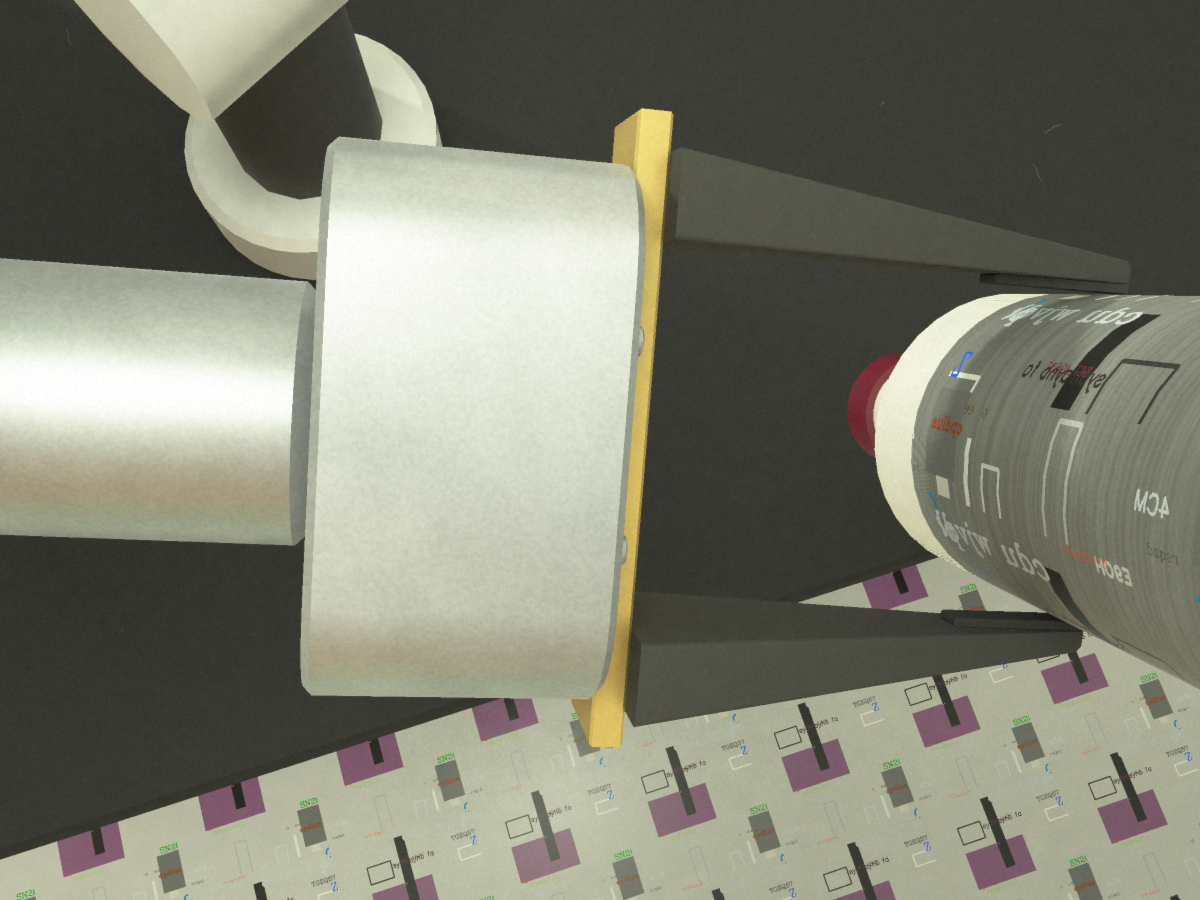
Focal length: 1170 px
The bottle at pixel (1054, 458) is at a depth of 189 mm.
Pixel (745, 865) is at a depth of 1267 mm.
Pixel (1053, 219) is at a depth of 514 mm.
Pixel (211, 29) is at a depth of 342 mm.
